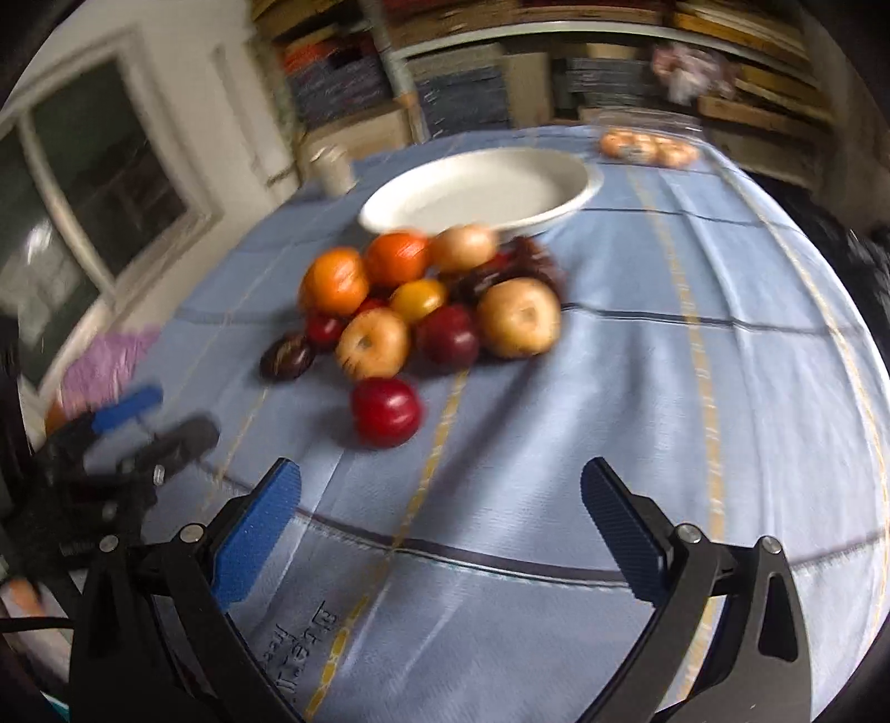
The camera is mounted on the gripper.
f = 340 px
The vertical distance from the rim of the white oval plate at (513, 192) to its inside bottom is 3.3 cm.
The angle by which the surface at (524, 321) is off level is 38°.
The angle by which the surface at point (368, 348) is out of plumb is 56°.
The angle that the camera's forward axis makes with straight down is 43°.
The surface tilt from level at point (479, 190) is 2°.
